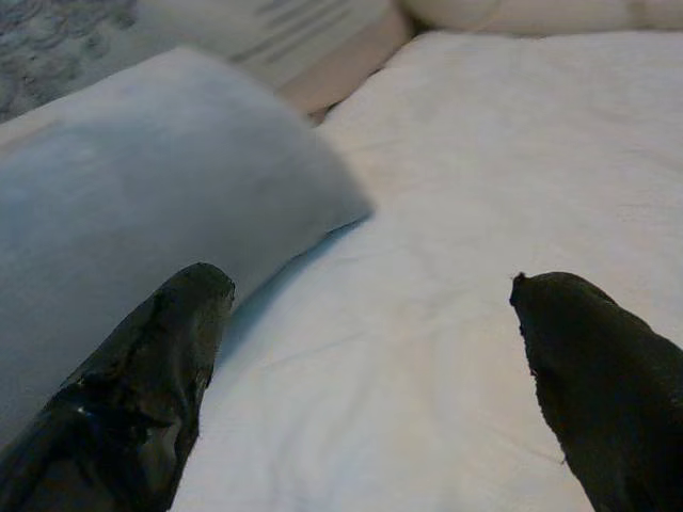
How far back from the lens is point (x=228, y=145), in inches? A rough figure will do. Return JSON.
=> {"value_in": 13}
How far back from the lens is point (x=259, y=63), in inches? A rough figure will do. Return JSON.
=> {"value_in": 22}
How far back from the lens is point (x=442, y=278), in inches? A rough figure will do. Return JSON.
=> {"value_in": 15}
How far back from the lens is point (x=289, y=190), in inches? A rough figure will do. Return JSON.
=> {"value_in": 14}
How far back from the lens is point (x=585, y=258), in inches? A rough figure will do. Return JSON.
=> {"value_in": 15}
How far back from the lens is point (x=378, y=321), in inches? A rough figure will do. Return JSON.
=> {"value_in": 14}
